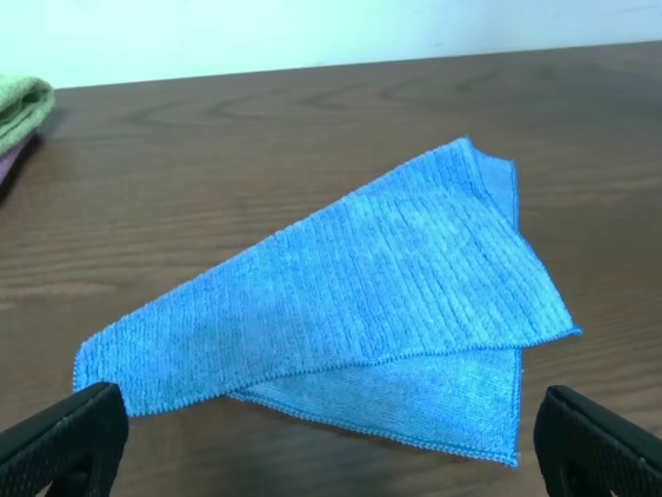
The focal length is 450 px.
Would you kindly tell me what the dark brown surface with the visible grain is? A wooden tabletop
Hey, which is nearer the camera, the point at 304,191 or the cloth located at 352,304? the cloth located at 352,304
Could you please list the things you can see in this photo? Cloths, a wooden table, a pale wall, gripper fingers
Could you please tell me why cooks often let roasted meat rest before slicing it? Resting helps the meat keep more of its juices when it is cut.
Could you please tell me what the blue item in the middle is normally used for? It is normally used for wiping and cleaning surfaces.
